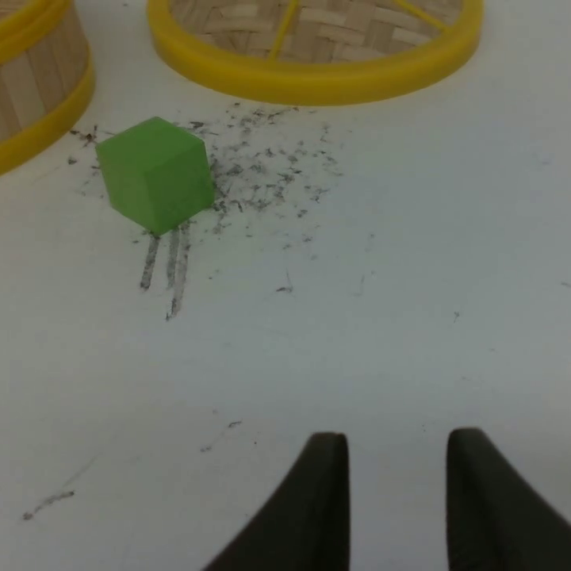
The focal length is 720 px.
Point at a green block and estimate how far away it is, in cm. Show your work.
Position in the image: (152, 159)
Edge pixels: (134, 126), (181, 223)
Size in pixels = sqrt((181 - 134)**2 + (223 - 126)**2) = 108 px
Physical size ~ 4.8 cm
Distance from the camera = focal length * physical size / size in pixels = 720 * 4.8 / 108 = 32.0 cm
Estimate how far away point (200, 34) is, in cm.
43.5
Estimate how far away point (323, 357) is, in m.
0.28
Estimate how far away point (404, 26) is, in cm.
44.1
